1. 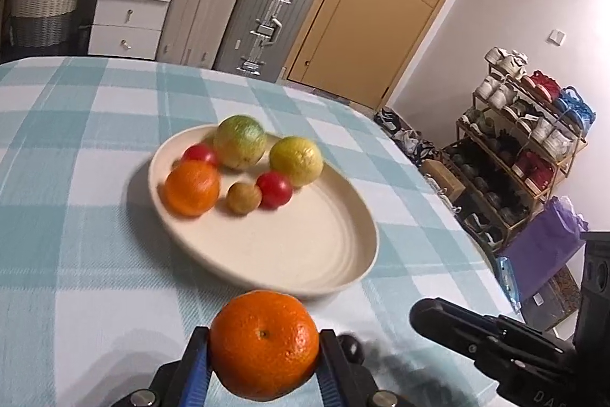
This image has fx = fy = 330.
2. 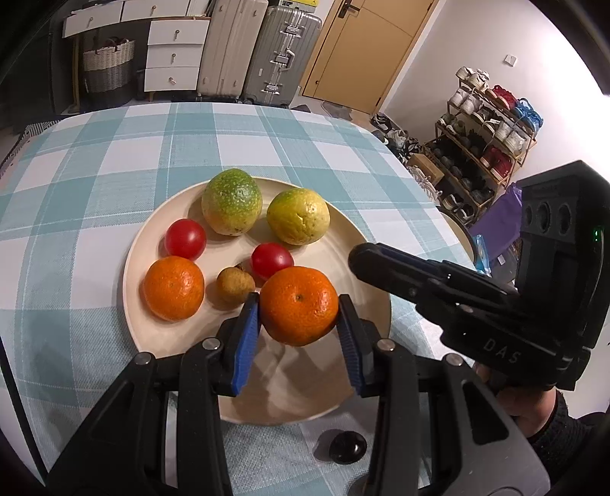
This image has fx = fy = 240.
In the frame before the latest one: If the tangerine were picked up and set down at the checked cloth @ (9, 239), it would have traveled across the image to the left.
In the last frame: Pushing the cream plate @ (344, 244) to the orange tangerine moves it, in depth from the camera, closer
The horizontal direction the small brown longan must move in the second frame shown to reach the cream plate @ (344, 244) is right.
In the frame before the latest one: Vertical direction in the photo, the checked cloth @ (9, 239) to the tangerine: down.
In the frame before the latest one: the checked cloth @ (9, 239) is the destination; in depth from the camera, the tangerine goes farther
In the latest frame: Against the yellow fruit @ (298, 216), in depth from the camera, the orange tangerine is closer.
